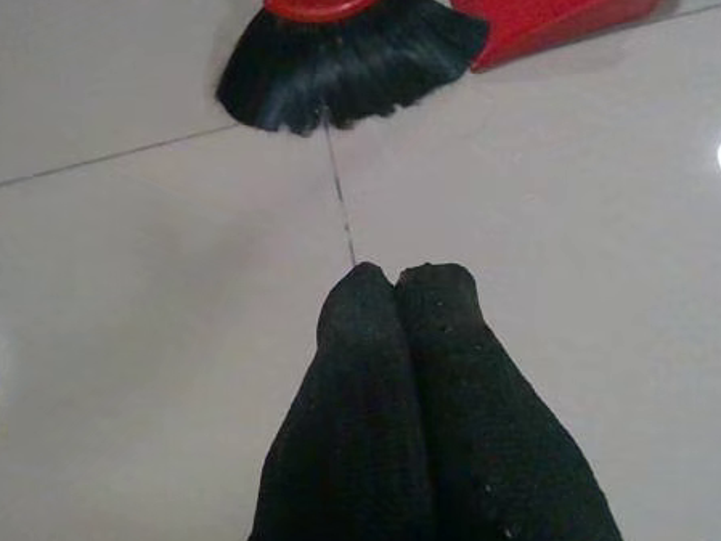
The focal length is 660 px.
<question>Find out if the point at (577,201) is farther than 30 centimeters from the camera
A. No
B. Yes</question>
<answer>B</answer>
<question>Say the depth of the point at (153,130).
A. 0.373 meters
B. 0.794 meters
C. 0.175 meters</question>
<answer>B</answer>
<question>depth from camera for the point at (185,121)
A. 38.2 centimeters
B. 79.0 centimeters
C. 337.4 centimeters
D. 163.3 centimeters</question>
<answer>B</answer>
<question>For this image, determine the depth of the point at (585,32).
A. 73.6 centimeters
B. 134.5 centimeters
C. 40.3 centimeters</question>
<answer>A</answer>
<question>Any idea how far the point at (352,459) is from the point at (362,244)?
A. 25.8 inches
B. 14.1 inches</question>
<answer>A</answer>
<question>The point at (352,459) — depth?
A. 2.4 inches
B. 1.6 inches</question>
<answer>A</answer>
